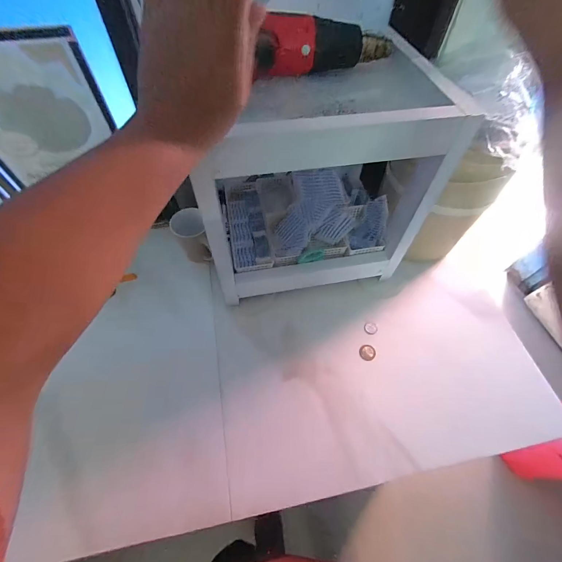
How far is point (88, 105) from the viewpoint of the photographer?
0.501m

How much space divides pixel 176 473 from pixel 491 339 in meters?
0.580

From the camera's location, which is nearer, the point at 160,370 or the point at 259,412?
the point at 259,412

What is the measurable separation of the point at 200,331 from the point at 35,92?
498 millimetres

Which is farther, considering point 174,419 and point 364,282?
point 364,282

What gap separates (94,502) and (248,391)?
278 millimetres

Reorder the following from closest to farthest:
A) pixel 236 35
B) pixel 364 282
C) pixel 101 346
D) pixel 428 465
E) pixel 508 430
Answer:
1. pixel 236 35
2. pixel 508 430
3. pixel 428 465
4. pixel 101 346
5. pixel 364 282

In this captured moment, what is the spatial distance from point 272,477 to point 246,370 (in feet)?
0.568

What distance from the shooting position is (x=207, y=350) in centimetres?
63.5

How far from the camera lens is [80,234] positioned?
0.634ft

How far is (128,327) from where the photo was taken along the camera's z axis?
551mm

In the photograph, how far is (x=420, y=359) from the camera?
51.8cm

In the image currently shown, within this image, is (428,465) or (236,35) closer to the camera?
(236,35)

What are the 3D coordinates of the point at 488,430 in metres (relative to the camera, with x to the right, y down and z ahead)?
(0.299, 0.215, 0.421)

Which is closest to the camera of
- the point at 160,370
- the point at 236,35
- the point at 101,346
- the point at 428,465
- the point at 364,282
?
the point at 236,35

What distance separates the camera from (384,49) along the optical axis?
0.438m

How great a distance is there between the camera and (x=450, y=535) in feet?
1.803

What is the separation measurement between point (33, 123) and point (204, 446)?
0.659 m

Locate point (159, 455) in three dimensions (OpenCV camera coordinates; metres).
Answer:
(-0.218, 0.314, 0.528)

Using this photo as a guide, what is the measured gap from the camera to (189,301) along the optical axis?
0.636 m

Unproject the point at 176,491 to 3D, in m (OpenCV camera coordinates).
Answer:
(-0.183, 0.370, 0.514)

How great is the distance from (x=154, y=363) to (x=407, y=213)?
541 millimetres

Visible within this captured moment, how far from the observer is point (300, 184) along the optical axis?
661 mm
